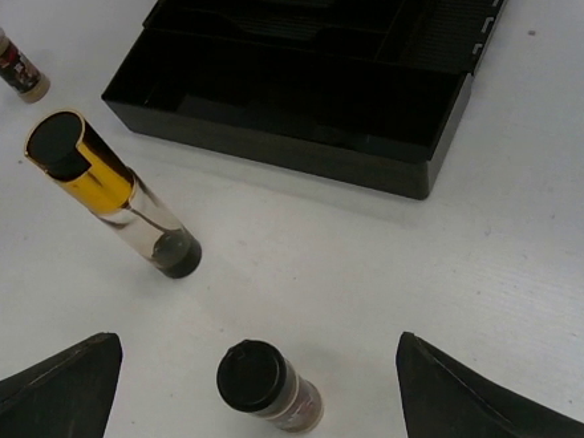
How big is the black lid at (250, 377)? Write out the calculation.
Real span: about 4.0 cm
Opposite edges: (235, 409), (267, 343)
Span in the image = sqrt((267 - 235)^2 + (409 - 343)^2) = 73 px
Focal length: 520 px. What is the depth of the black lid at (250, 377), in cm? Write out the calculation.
Distance from the camera = focal length * real span / span in the image = 520 * 4.0 / 73 = 28.5 cm
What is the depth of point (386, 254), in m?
0.41
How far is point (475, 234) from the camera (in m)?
0.39
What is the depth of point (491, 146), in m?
0.41
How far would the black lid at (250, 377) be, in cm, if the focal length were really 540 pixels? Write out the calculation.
Distance from the camera = focal length * real span / span in the image = 540 * 4.0 / 73 = 29.6 cm
